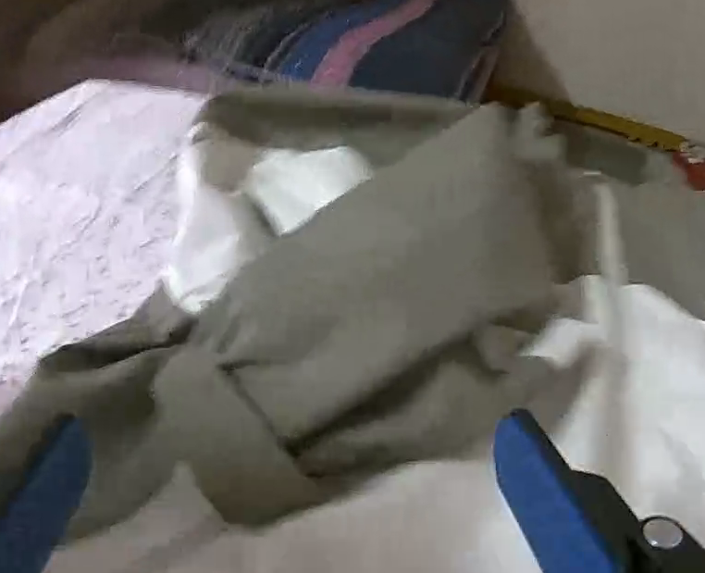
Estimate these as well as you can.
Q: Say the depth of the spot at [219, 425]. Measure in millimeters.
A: ~188 millimeters.
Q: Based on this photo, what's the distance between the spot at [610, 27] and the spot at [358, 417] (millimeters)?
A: ~2513 millimeters.
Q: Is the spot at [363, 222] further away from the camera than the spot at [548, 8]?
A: No.
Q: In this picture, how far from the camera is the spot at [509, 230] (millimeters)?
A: ~247 millimeters.
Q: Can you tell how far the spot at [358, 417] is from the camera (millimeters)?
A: ~192 millimeters.
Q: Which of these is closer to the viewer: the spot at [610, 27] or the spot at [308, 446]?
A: The spot at [308, 446].
